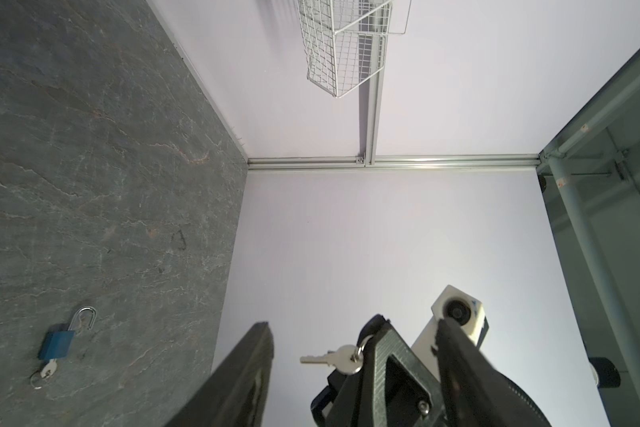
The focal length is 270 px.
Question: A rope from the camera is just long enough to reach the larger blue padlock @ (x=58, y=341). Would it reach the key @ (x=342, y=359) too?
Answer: yes

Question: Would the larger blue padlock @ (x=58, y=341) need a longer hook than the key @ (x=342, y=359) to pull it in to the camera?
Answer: yes

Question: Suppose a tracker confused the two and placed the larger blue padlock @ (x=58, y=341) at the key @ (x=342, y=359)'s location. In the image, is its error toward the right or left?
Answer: right

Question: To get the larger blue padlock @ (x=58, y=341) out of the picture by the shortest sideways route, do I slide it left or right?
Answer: left

